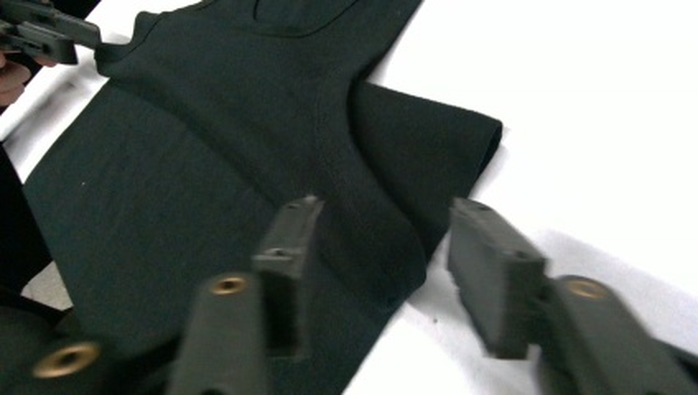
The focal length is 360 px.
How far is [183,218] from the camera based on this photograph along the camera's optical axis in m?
0.209

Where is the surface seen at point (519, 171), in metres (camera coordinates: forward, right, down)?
(0.132, 0.064, -0.010)

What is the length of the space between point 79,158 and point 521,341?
36.3 cm

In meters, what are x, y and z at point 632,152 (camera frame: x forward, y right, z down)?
(0.118, 0.095, -0.016)

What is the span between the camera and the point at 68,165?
31.3cm

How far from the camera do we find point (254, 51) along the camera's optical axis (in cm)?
24.0

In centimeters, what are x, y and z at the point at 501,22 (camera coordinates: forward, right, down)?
(16.4, 7.1, -8.2)

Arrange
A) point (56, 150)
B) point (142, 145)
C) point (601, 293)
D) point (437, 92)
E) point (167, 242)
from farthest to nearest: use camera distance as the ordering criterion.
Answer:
point (56, 150), point (142, 145), point (167, 242), point (437, 92), point (601, 293)

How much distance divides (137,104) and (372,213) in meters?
0.260

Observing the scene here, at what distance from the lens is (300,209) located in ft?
0.316

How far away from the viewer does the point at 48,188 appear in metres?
0.311

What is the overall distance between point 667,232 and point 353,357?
0.354 ft

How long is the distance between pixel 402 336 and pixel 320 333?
0.109 ft

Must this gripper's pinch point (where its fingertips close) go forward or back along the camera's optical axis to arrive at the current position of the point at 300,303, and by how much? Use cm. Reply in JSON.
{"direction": "back", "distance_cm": 4.0}

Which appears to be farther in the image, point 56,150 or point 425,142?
point 56,150

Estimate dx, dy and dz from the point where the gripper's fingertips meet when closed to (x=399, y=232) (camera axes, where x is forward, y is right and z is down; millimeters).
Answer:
(20, 10, 4)

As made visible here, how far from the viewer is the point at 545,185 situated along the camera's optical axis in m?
0.126

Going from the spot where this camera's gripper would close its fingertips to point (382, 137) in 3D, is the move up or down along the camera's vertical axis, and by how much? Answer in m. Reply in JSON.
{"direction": "up", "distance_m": 0.036}

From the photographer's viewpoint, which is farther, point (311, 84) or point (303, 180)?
point (311, 84)

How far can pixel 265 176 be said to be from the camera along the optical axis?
0.186 m

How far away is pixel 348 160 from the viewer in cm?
16.3

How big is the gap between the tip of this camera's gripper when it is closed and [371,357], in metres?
0.052

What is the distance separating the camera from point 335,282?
145mm

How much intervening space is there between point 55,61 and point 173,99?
148mm

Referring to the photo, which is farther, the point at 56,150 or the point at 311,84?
the point at 56,150

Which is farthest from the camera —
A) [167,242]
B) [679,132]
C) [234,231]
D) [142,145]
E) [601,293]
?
[142,145]

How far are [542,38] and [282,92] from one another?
13.4 centimetres
